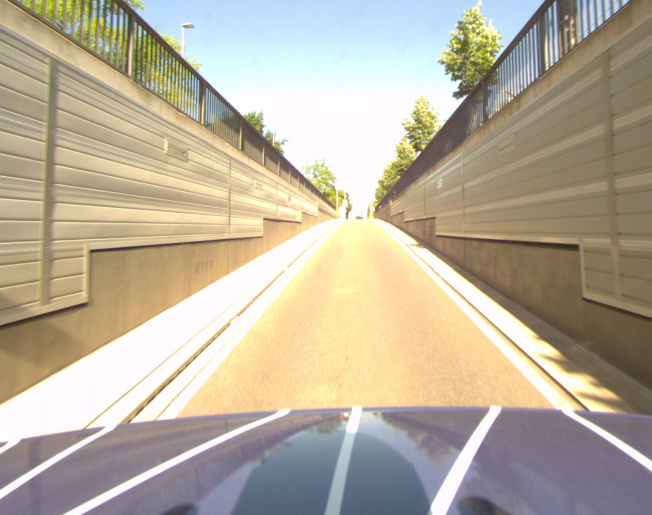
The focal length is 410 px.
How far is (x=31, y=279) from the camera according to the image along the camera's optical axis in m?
3.66

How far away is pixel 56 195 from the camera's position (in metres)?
3.89

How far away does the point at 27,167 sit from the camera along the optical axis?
3.53 metres

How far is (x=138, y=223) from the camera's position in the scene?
5253mm

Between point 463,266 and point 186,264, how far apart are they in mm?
5158

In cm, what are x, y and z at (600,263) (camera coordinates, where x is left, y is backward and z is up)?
(-244, -347, -5)

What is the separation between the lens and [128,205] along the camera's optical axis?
4.99 metres

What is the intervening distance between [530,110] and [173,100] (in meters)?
5.34

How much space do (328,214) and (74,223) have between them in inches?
1266

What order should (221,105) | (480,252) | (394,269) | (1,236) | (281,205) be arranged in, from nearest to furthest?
(1,236)
(480,252)
(221,105)
(394,269)
(281,205)

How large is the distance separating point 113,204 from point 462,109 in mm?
7069

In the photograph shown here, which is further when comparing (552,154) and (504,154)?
(504,154)

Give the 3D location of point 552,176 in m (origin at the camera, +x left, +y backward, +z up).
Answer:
(-2.47, -4.19, 0.88)

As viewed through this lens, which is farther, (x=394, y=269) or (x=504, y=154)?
(x=394, y=269)

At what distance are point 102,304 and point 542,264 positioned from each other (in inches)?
192

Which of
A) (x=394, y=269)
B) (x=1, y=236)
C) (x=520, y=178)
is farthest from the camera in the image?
(x=394, y=269)

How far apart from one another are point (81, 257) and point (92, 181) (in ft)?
2.54

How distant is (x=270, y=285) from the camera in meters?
8.38

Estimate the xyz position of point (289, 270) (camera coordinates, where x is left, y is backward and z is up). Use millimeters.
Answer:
(834, -10122, -282)

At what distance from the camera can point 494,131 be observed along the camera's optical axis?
6099 mm

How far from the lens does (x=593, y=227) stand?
3515 millimetres

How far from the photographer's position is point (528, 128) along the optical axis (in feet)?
15.4

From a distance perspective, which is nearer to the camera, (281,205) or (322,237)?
(281,205)
